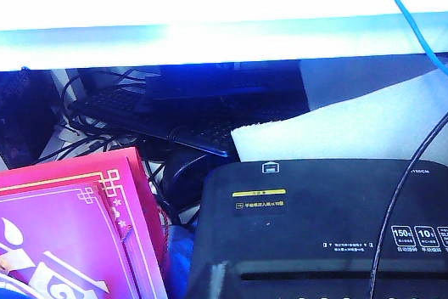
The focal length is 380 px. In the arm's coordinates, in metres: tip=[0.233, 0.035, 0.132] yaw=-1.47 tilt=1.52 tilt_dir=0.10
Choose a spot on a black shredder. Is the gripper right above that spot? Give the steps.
Black shredder: pixel (333, 243)
Going straight down, the gripper lands: below the image
Offset right in the image: about 0.078 m
Offset up in the image: about 0.209 m
Image right, in the arm's axes = (cos(yaw), sin(yaw)) = (cos(-1.47), sin(-1.47)) = (0.101, -0.995)
Image up, in the arm's axes = (-sin(yaw), cos(yaw)) = (0.995, 0.101)
Move = offset right * image right + offset up * image up = 0.078 * (0.101, -0.995) + 0.209 * (0.995, 0.101) = (0.216, -0.057) m
Goal = tip + move = (0.233, 0.035) + (0.216, -0.057) = (0.449, -0.022) m
Length of the move = sqrt(0.216^2 + (-0.057)^2) = 0.223 m
Lined up (within 0.02 m)? 0.223 >= 0.02, so no
